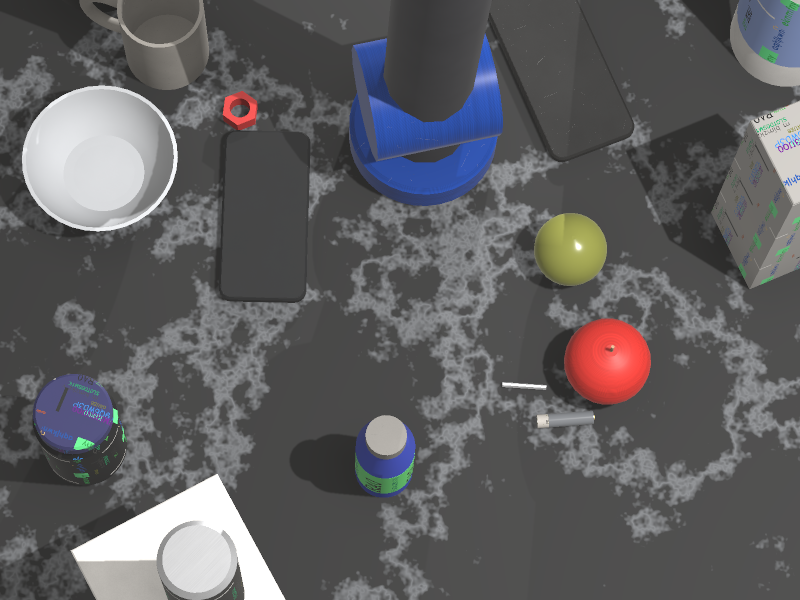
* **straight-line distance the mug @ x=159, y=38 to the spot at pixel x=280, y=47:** 0.10 m
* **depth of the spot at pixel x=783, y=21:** 1.92 m
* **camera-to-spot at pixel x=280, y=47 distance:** 2.03 m
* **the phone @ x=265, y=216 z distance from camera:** 1.97 m
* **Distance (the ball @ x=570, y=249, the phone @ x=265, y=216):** 0.24 m
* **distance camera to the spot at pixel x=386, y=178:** 1.96 m
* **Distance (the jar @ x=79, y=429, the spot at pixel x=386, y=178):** 0.32 m
